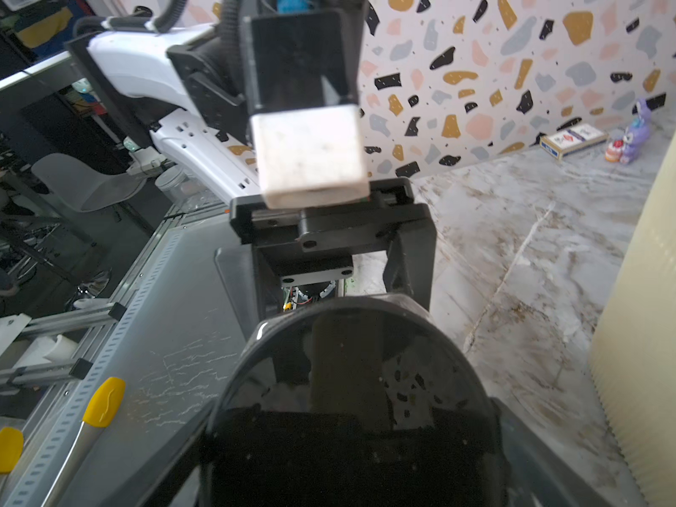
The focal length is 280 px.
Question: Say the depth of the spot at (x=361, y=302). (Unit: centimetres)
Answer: 8.1

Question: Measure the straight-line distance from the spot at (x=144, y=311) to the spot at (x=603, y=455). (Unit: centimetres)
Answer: 75.6

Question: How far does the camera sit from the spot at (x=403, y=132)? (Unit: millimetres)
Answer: 627

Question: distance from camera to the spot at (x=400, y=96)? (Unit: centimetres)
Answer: 58.1

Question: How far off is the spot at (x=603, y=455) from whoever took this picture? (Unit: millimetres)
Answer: 253

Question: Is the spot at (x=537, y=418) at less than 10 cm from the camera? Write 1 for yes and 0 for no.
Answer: 0

